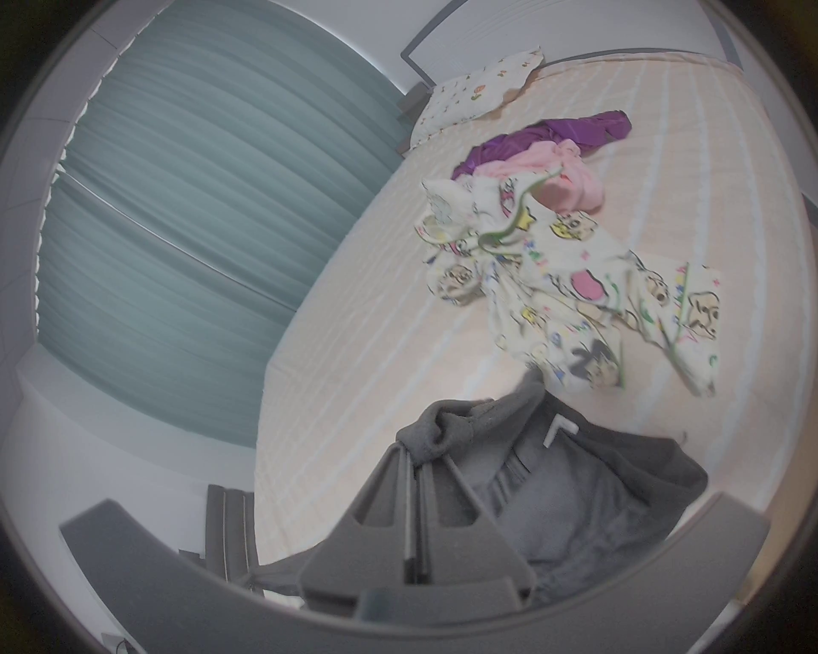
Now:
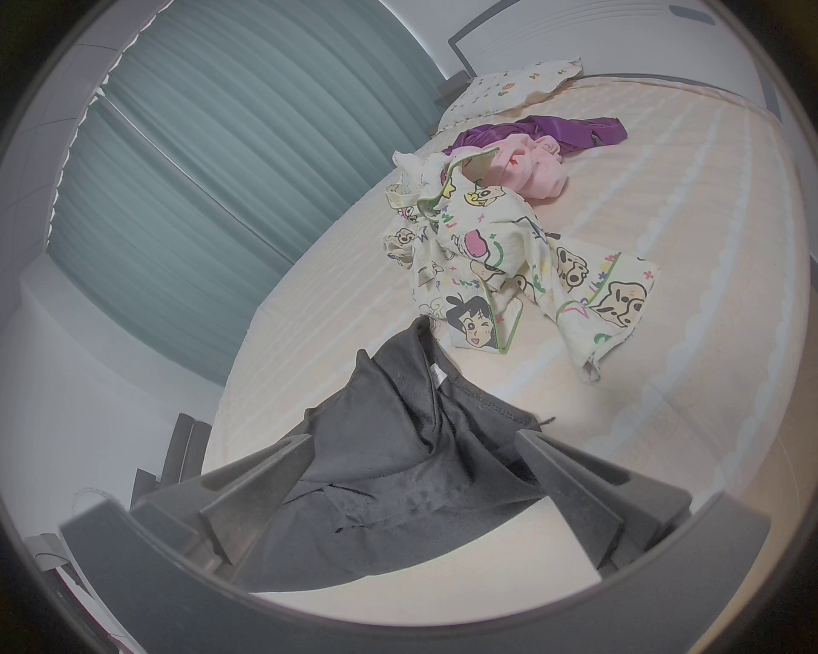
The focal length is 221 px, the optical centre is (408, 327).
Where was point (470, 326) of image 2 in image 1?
[598, 373]
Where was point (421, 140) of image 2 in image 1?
[393, 160]
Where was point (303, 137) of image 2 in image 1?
[277, 182]
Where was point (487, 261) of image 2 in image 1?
[605, 303]
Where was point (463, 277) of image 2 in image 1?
[568, 319]
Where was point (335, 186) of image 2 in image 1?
[319, 225]
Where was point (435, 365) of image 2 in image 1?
[558, 415]
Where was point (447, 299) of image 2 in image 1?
[572, 351]
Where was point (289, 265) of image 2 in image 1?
[289, 313]
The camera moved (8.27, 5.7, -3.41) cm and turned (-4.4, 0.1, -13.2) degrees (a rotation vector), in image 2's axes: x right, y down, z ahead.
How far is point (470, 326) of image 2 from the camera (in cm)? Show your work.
In image 1: (598, 373)
Lens distortion: too large to triangulate
Depth by eye ≈ 17.3 cm
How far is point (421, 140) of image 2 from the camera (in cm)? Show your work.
In image 1: (393, 160)
Lens distortion: too large to triangulate
Depth by eye ≈ 124.3 cm
